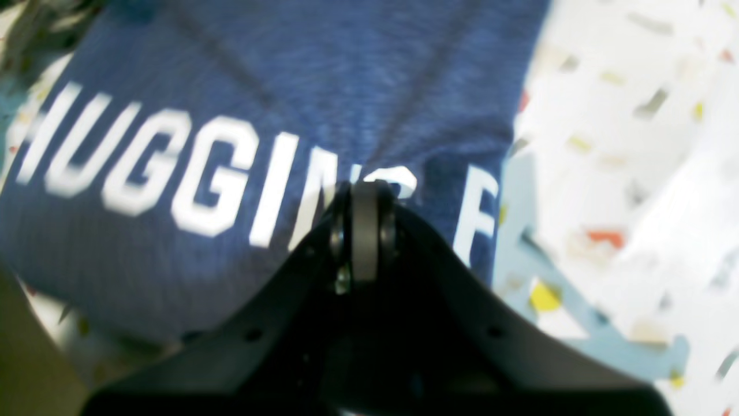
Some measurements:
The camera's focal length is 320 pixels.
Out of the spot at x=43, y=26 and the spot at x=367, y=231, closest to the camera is the spot at x=367, y=231.
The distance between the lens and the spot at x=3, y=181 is 143 mm.
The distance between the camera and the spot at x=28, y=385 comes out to 141 mm.
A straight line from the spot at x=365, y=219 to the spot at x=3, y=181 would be 177 mm long.
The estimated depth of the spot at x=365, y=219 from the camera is 95 mm.
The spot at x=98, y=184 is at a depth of 137 mm.
